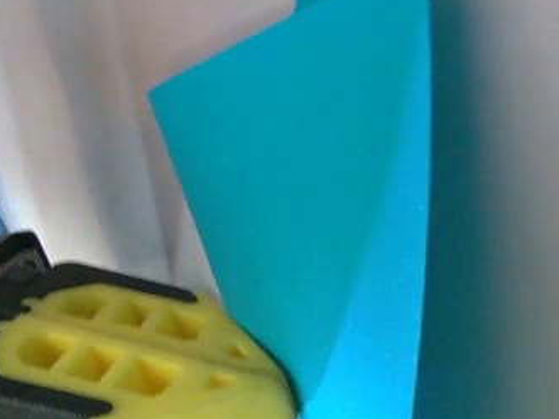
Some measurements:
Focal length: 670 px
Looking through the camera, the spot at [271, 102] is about 10.9 centimetres away.
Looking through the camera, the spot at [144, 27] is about 15.6 centimetres away.
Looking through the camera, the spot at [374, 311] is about 10.0 centimetres away.
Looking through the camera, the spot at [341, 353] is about 11.4 centimetres away.
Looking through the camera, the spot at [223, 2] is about 12.3 centimetres away.
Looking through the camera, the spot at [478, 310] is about 8.9 centimetres away.
